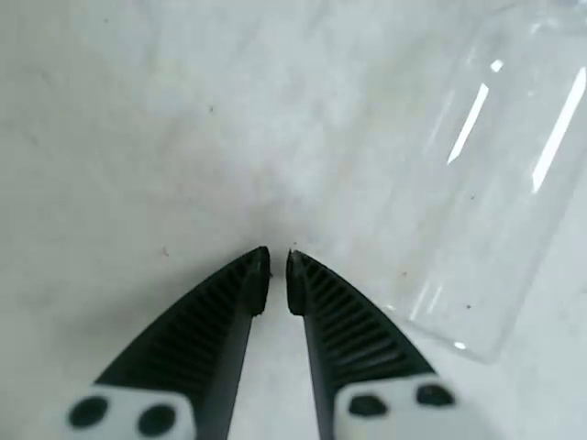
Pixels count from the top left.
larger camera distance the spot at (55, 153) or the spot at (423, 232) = The spot at (423, 232)
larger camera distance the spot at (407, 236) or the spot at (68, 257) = The spot at (407, 236)
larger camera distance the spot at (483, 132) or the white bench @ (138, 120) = The spot at (483, 132)
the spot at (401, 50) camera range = 13cm
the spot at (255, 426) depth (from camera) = 13cm
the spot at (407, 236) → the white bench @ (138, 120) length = 9cm
